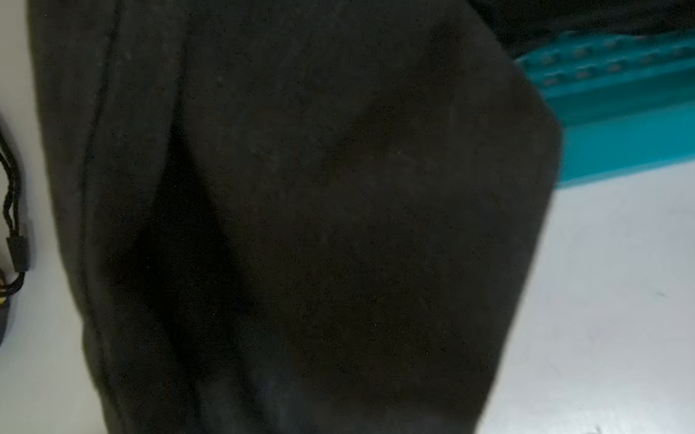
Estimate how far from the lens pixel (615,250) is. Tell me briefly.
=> 19.1 centimetres, roughly.
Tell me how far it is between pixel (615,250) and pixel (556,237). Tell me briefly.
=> The distance is about 3.0 centimetres.
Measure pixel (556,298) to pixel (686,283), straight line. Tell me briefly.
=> 6.5 centimetres
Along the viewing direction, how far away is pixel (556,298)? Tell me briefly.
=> Maybe 19.3 centimetres.
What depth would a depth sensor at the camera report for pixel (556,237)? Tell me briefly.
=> Approximately 19.4 centimetres.
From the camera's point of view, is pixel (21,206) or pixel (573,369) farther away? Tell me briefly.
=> Pixel (21,206) is the farther one.
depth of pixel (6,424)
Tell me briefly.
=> The camera is 21.6 centimetres from pixel (6,424).
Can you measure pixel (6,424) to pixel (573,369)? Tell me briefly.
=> ~28.5 centimetres
